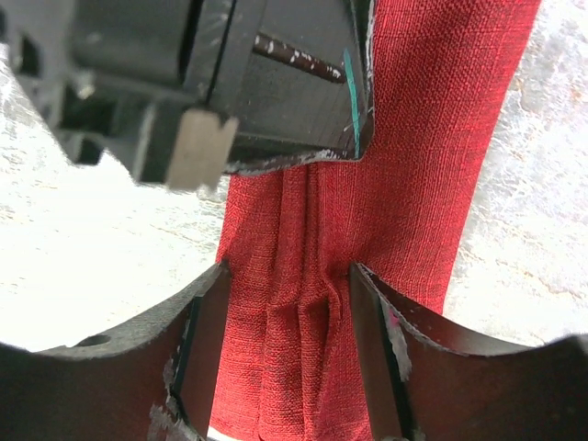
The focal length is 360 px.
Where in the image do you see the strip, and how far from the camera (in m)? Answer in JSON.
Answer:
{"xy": [413, 138], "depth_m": 0.129}

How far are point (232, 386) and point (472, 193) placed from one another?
133 mm

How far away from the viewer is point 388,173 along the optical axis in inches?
5.41

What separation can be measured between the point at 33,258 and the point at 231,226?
0.293 ft

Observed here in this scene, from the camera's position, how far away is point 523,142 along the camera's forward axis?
14.3cm

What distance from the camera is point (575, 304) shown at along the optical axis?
0.568 feet

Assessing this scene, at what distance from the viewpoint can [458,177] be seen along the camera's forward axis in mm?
135

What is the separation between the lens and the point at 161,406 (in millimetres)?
72

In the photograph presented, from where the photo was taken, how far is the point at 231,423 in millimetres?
169

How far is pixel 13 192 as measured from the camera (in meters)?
0.144

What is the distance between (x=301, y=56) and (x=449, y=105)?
6.7 cm

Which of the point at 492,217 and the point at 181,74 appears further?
the point at 492,217

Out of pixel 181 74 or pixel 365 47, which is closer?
pixel 181 74

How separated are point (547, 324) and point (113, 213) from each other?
0.210 m

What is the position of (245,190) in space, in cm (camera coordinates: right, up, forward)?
(-1.8, 1.2, 14.2)

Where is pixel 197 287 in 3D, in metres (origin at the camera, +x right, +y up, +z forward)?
(-0.030, -0.021, 0.115)

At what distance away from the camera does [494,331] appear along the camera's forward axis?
177 mm
